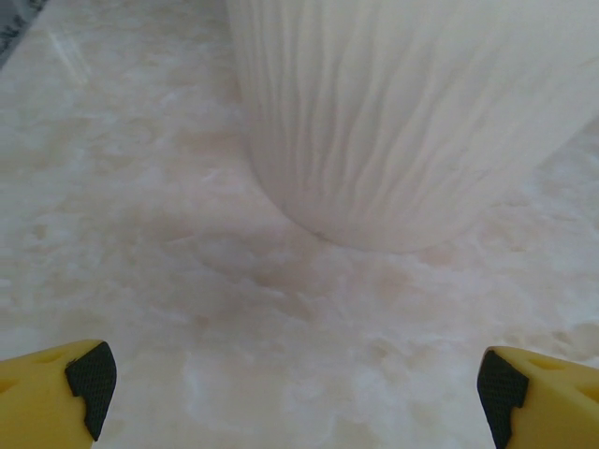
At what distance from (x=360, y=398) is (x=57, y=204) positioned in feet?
0.885

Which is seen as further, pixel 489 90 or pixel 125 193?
pixel 125 193

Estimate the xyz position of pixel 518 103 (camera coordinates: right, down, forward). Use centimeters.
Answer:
(8.9, -4.9, 14.4)

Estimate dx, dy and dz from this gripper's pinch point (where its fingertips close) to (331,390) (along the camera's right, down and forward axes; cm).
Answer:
(2.4, 6.9, 13.9)

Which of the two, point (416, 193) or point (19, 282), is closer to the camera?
point (416, 193)

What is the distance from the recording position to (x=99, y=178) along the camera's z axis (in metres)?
0.306

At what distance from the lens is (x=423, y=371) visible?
0.241 metres

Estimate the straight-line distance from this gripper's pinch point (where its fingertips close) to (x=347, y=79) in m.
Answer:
0.111

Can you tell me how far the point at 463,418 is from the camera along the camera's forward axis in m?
0.228

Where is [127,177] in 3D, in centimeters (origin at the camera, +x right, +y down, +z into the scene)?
(-13.9, -4.2, 30.7)

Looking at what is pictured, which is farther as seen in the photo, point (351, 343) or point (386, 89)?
point (351, 343)

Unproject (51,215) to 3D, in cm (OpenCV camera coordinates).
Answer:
(-19.0, -0.9, 28.6)

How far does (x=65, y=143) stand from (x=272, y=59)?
247 mm

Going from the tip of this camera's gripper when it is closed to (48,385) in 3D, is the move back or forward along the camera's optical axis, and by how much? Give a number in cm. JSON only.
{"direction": "back", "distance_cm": 2.3}

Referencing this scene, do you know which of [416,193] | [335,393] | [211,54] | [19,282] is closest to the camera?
[416,193]

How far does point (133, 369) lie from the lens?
0.233 meters

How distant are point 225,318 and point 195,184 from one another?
11.7 centimetres

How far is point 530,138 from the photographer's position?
169 millimetres

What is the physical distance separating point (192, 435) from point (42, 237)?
18.4cm

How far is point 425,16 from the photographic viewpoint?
11.7 centimetres

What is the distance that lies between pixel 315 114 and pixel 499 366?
0.130 m

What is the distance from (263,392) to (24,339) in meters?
0.161

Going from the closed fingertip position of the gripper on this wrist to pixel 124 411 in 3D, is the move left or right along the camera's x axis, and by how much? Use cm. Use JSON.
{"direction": "left", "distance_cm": 10.3}

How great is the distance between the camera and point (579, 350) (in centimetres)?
25.3

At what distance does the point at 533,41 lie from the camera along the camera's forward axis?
119 millimetres

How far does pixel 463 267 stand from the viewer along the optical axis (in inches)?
11.08

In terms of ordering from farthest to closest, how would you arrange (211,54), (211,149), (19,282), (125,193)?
(211,54) > (211,149) > (125,193) > (19,282)
